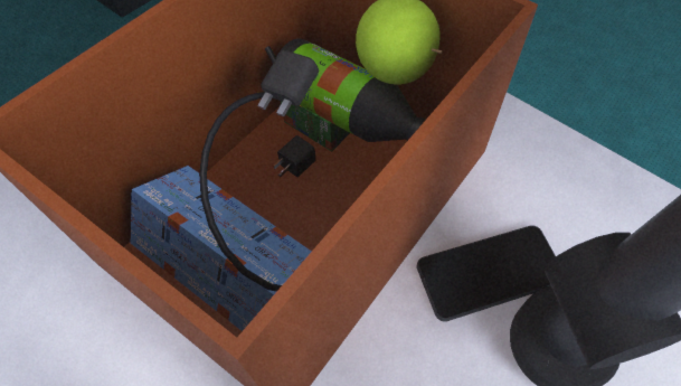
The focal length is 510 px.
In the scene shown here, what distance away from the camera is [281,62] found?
46.2cm

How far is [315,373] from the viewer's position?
0.474 metres

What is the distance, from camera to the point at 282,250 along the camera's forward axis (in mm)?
477

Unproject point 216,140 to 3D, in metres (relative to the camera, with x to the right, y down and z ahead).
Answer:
(-0.142, -0.061, 0.595)

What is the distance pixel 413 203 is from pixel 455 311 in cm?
14.2

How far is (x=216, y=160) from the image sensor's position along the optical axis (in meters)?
0.616

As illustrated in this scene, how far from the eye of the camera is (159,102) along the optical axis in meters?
0.492

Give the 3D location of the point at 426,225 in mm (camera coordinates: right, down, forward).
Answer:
(95, 36, 552)

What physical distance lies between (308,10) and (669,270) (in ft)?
1.544

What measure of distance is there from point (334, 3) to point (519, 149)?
288 mm

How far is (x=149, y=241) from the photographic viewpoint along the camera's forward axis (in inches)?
20.12

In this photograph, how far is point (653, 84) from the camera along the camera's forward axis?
150.8 centimetres

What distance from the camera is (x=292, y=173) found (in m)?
0.608

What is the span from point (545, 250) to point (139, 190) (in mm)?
421

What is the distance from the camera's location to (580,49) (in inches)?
62.76

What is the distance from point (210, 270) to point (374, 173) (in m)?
0.227

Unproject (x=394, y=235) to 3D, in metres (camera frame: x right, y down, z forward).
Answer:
(0.048, 0.038, 0.443)
